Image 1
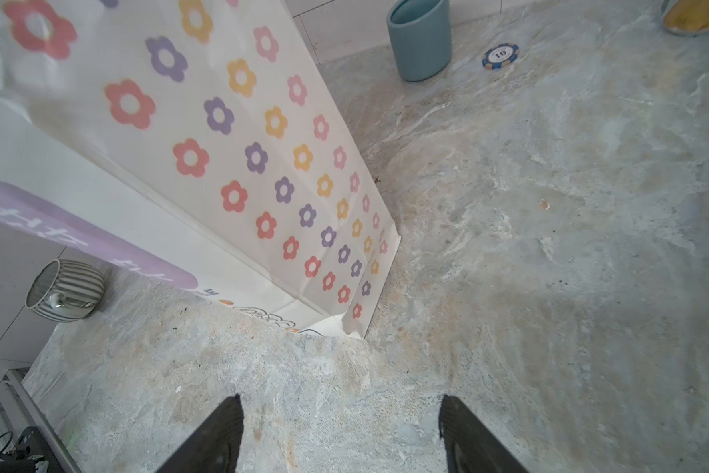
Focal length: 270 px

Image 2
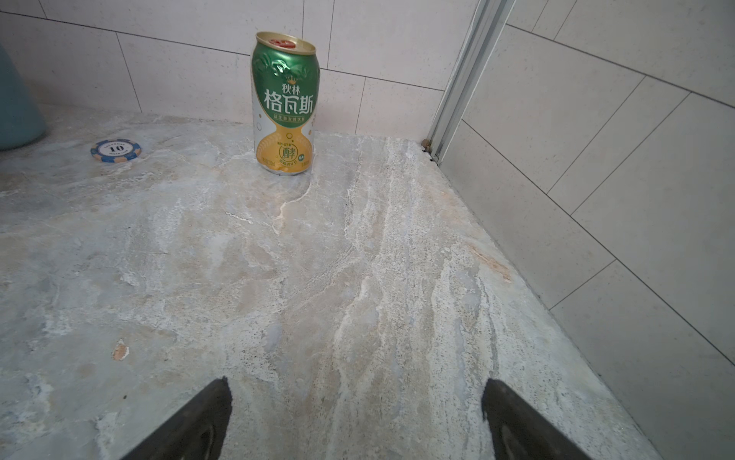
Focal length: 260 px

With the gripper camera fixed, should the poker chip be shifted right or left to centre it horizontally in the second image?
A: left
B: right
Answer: B
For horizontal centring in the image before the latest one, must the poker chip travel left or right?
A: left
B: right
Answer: A
